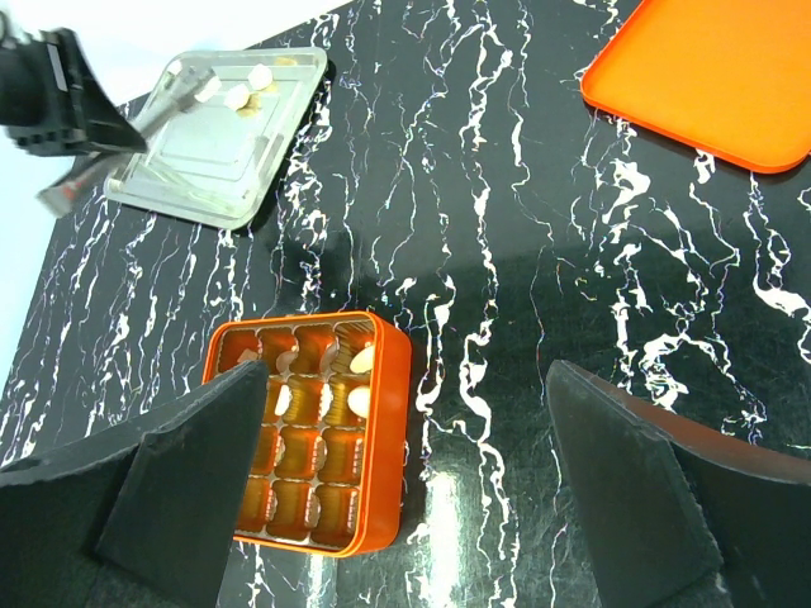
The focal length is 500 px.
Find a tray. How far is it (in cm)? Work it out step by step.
Position in the image: (209, 165)
Edge pixels: (173, 214), (253, 50)
Size in the image = √((253 - 173)² + (214 - 50)²) = 182 px
True size ≈ 25.7 cm
Depth = focal length · true size / size in the image = 500 · 25.7 / 182 = 70.6 cm
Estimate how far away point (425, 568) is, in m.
0.373
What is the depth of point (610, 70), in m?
0.435
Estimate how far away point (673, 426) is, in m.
0.091
